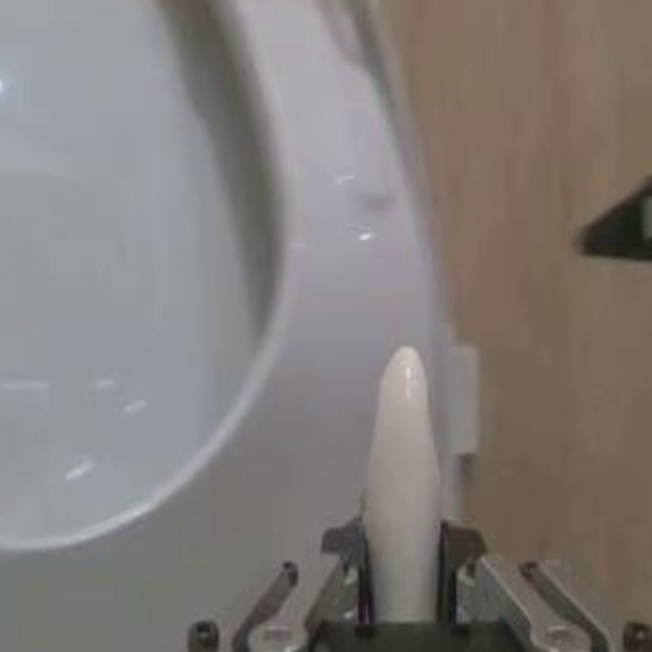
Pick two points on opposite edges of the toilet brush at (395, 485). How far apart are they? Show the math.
Real size ~ 2.1 cm
Edges: (367, 485), (441, 485)
Size in pixels = 441 - 367 = 74 px
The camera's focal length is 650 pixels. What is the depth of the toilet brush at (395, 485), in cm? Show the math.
Depth = focal length * real size / size in pixels = 650 * 2.1 / 74 = 18.4 cm
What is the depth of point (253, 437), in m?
0.262
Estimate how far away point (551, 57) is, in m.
0.631
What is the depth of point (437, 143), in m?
0.744
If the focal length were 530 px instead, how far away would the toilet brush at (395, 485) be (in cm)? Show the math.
Depth = focal length * real size / size in pixels = 530 * 2.1 / 74 = 15.0 cm
